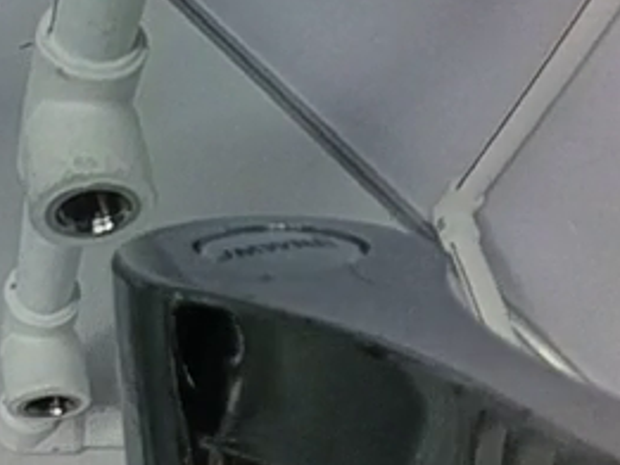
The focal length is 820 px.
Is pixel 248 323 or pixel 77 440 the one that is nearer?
pixel 248 323

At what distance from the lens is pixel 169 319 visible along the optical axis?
0.223ft

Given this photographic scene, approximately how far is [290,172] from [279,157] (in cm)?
1.9

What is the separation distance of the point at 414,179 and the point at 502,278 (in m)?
0.127

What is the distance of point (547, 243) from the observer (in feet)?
2.346

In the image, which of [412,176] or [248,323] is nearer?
[248,323]

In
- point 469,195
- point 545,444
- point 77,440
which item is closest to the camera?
point 545,444

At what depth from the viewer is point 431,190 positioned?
2.541ft

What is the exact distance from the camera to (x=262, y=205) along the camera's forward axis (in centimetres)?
69.8

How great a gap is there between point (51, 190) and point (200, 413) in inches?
6.64

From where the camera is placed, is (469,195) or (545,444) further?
(469,195)

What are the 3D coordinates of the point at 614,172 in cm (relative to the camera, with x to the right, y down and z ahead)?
(25.3, -4.6, 65.1)

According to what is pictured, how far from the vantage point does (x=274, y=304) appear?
0.214 ft

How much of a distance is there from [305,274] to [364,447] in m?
0.018

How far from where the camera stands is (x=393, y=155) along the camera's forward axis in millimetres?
791

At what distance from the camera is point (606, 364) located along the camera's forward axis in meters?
0.713

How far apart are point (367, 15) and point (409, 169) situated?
0.153 metres

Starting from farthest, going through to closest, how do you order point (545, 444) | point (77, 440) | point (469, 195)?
point (469, 195) → point (77, 440) → point (545, 444)

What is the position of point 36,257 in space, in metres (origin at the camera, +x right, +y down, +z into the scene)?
(-0.102, 0.011, 0.297)

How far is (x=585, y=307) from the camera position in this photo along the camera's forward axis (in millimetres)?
709

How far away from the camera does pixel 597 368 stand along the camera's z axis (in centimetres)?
72.2

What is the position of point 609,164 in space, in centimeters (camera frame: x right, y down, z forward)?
(25.0, -5.2, 65.2)

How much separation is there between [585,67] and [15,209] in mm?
463
